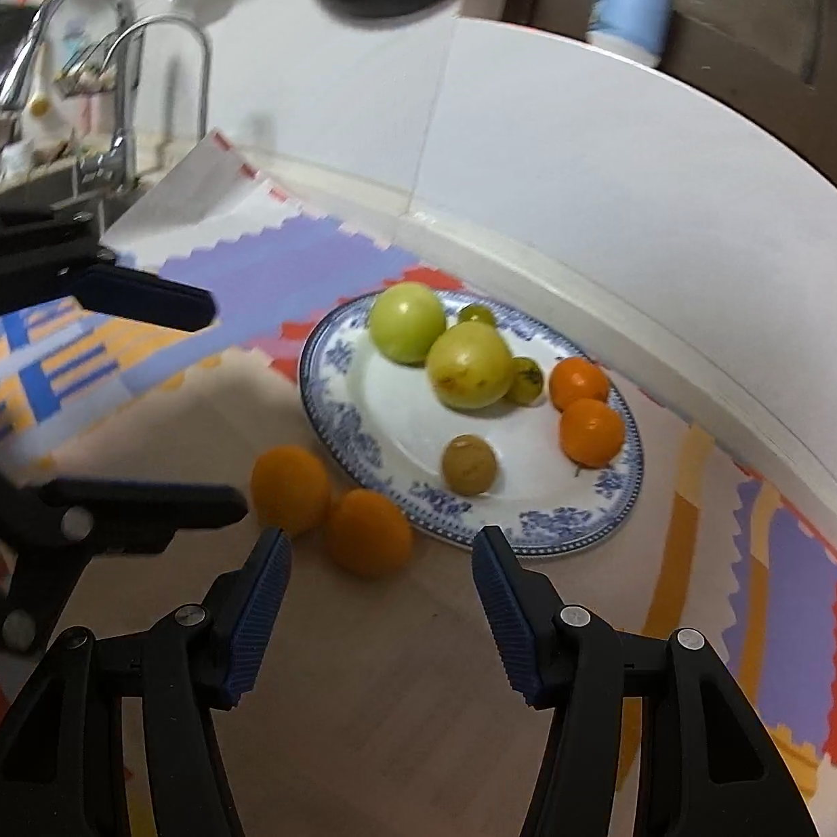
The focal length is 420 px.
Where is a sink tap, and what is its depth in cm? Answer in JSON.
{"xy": [113, 168], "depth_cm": 46.4}
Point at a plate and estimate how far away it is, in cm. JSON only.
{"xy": [373, 410], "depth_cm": 22.5}
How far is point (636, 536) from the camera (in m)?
0.199
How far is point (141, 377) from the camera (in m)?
0.214
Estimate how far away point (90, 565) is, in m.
0.136
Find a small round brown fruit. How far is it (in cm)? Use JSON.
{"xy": [471, 465], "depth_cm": 18.7}
